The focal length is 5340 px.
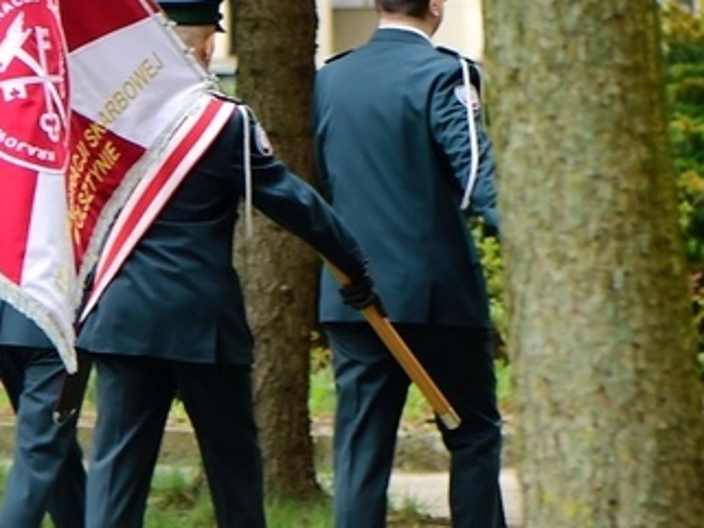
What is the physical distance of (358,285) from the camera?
1511cm

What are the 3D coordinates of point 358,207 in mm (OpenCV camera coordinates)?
(20, -175, 16373)

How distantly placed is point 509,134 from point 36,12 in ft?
17.4

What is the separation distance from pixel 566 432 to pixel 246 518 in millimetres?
5802

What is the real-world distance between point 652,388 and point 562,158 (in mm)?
431

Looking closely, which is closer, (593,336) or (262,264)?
(593,336)

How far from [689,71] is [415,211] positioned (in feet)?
66.6

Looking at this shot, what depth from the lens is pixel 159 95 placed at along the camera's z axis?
15.2 meters

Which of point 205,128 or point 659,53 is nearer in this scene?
point 659,53

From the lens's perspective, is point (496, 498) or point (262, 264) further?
point (262, 264)

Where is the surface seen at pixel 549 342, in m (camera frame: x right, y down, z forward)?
(0.35, 0.14, 9.36)

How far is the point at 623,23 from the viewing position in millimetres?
9345

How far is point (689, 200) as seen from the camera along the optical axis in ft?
112

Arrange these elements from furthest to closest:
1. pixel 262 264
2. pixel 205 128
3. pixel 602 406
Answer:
pixel 262 264 → pixel 205 128 → pixel 602 406

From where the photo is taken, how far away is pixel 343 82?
643 inches

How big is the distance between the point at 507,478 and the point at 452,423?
1063cm

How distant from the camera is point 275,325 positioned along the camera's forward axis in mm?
20976

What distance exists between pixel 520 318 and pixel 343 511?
684 cm

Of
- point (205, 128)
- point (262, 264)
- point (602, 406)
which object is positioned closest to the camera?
point (602, 406)

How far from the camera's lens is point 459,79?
16050mm

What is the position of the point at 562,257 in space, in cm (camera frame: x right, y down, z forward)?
(37, -1, 932)

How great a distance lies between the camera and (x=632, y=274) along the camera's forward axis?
30.5 feet

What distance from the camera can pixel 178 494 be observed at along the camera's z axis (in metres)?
21.6
